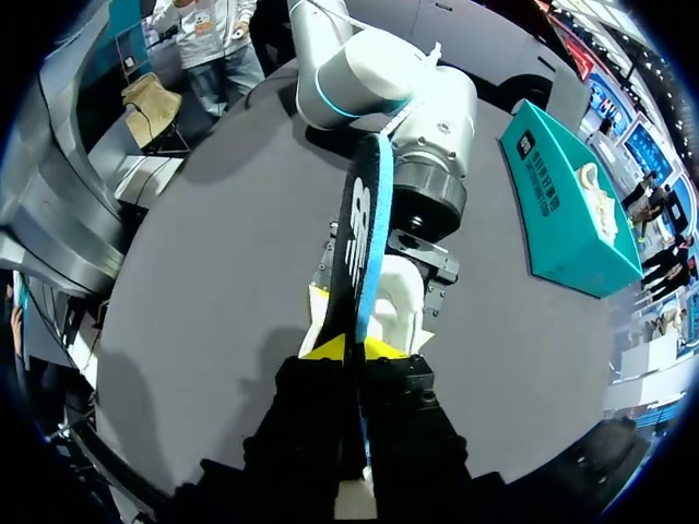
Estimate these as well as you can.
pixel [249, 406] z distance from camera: 182 millimeters
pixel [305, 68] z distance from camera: 247 millimeters
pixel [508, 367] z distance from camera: 225 millimeters
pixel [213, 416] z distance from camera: 168 millimeters
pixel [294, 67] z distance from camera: 503 millimeters
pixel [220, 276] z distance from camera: 238 millimeters
